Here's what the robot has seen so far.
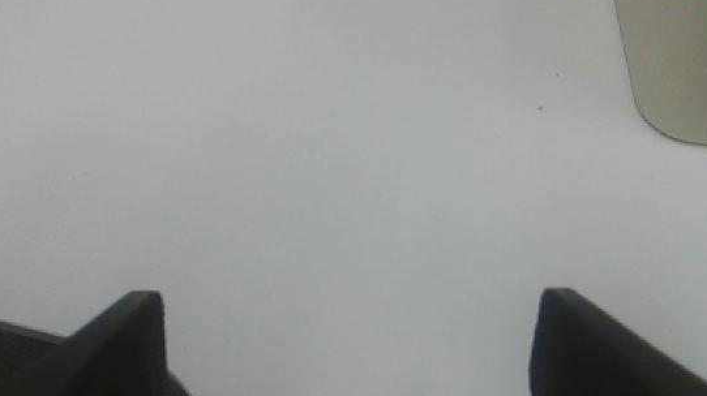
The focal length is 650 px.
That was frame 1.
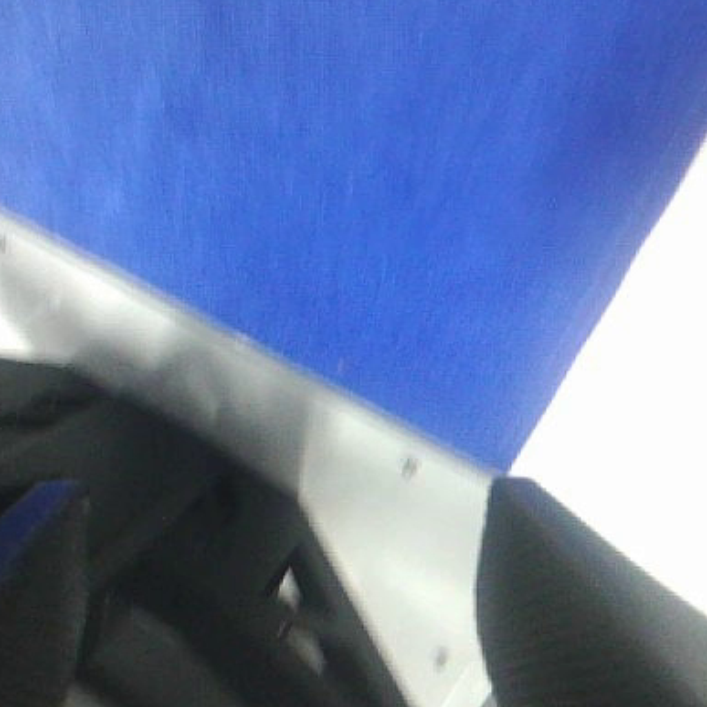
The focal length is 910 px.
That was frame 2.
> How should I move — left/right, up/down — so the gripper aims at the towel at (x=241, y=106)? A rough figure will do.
The lateral and vertical move bringing the gripper in line with the towel at (x=241, y=106) is 6 millimetres left and 41 millimetres up.
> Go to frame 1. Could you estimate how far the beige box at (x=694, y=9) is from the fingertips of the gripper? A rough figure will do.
The gap between the jaw tips and the beige box at (x=694, y=9) is about 325 millimetres.
